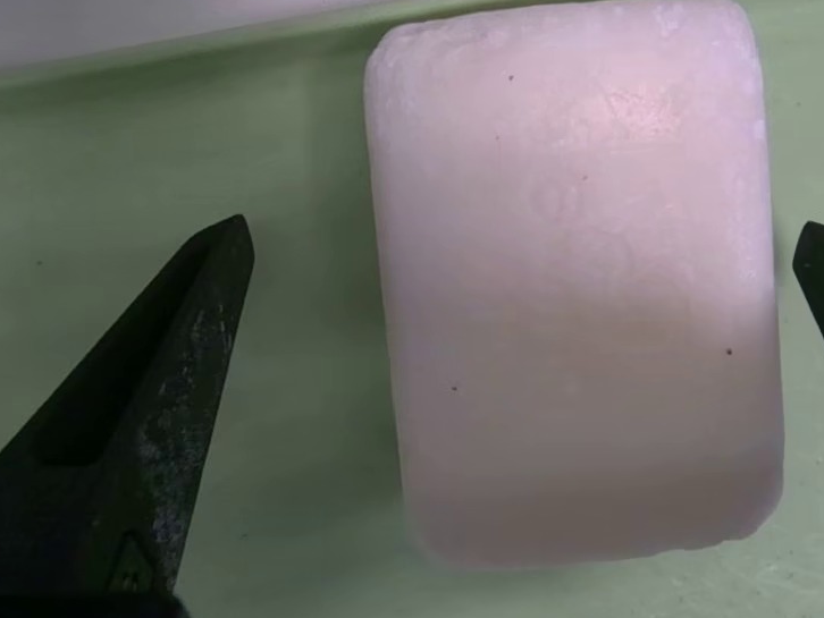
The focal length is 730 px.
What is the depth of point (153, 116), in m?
0.135
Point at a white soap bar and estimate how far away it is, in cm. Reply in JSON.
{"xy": [564, 116], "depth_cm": 10.9}
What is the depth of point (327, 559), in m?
0.140
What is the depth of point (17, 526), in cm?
6.7
